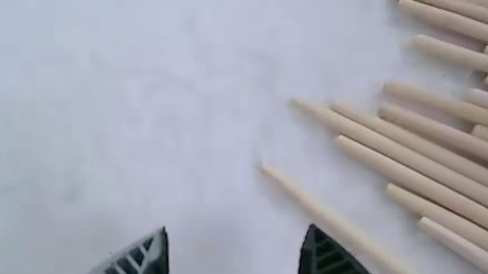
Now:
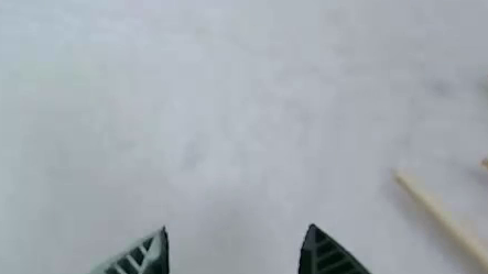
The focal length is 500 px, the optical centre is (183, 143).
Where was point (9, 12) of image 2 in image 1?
out of view
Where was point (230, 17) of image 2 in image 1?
[93, 40]
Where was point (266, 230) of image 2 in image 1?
hidden
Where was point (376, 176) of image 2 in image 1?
[248, 169]
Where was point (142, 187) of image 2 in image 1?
[32, 225]
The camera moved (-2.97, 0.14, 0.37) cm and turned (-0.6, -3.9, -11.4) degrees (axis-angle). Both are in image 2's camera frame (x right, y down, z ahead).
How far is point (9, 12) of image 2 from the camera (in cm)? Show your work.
In image 1: out of view, so can't triangulate
Estimated depth ≈ 20.7 cm
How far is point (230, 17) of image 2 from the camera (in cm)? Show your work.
In image 1: (93, 40)
Lens distortion: small
Corrected for the turn = (93, 40) rotated by (0.6, 3.9, 11.4) degrees = (150, 23)
Parallax in x = 150 - 230 = -80 px
Pixels from centre = 150 - 183 = -33 px
Depth = (focal length * move right - pixels from centre * move ahead) / parallax = (500 * (-2.97) - (-33) * 0.37) / (-80) = (-1485 - (-12.21)) / (-80) = -1472.79 / (-80) = 18.4 cm
